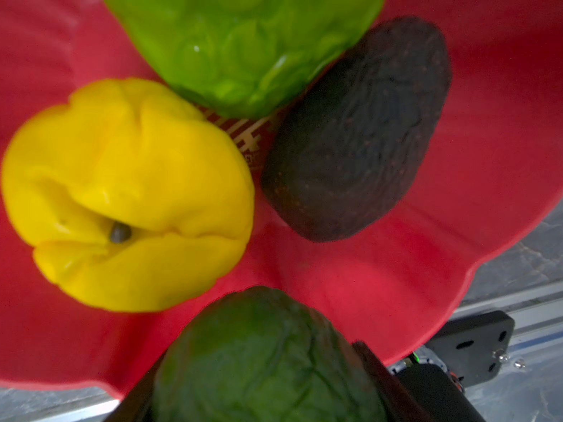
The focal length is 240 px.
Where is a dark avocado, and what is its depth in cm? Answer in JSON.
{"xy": [352, 141], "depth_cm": 7.2}
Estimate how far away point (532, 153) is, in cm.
9.7
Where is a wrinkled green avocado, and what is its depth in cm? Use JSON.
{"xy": [259, 366], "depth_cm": 6.0}
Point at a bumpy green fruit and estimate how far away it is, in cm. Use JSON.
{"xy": [237, 54], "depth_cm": 5.6}
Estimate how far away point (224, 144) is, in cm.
6.8
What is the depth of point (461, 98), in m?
0.107
